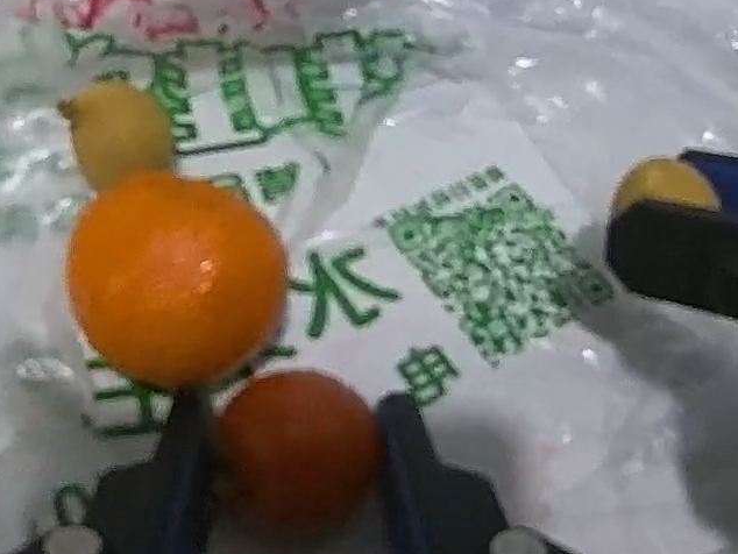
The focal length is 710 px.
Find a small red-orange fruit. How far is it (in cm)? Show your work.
Position in the image: (297, 466)
Edges: (223, 467), (379, 435)
Apparent span = √((379 - 223)² + (467 - 435)²) = 159 px
Actual span ≈ 2.5 cm
Depth = focal length · actual span / apparent span = 710 · 2.5 / 159 = 11.2 cm
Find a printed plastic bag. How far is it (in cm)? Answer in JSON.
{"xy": [411, 289], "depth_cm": 15.4}
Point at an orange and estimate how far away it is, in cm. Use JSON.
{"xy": [175, 277], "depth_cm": 11.2}
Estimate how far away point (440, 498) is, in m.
0.09
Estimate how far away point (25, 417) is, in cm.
12.7
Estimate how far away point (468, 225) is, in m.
0.17
